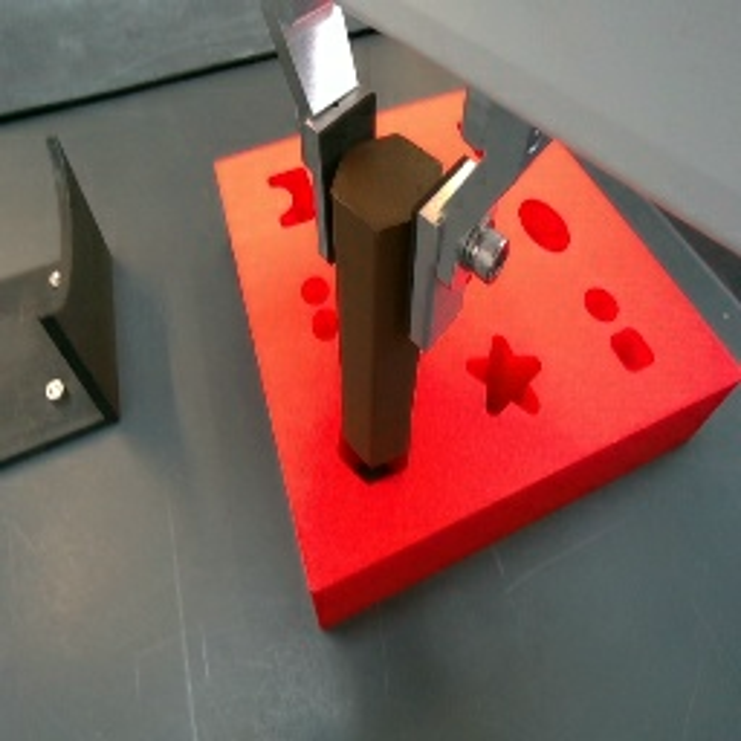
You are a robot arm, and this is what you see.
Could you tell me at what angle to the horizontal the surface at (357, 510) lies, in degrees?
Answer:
approximately 0 degrees
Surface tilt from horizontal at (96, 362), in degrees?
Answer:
approximately 90 degrees
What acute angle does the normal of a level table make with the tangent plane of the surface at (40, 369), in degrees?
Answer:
approximately 90 degrees
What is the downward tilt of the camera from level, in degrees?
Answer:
approximately 54 degrees
